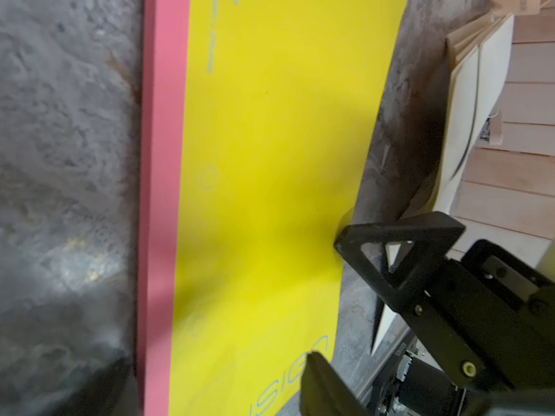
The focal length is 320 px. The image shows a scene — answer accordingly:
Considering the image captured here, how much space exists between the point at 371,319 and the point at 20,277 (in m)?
0.310

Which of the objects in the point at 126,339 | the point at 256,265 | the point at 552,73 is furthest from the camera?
the point at 552,73

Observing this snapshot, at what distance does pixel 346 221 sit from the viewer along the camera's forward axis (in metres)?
0.207

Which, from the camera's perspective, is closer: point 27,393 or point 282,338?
point 27,393

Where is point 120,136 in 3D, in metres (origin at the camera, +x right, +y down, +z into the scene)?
(-0.038, -0.016, 0.071)

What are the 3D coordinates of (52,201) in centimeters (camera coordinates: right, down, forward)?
(-4.8, -0.1, 6.1)

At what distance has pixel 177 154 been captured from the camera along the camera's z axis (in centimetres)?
8.4

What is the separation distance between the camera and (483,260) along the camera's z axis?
20.8 cm

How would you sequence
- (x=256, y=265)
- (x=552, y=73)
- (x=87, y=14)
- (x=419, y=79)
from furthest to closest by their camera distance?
(x=552, y=73), (x=419, y=79), (x=256, y=265), (x=87, y=14)

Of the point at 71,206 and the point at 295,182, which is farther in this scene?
the point at 295,182

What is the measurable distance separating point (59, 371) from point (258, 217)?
0.255 ft

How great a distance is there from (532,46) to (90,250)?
834mm

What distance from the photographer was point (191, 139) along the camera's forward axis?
87 mm

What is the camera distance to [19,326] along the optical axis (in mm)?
62

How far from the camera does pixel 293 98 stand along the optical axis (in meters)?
0.125

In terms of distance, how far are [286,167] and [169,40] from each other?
0.071 meters

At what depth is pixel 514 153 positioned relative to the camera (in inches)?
27.50

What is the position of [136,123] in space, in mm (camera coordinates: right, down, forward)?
(-35, -20, 74)

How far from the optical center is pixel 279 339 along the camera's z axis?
17.0 cm

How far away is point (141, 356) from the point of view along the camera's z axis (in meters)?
0.093

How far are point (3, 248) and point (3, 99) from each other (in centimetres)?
2.8
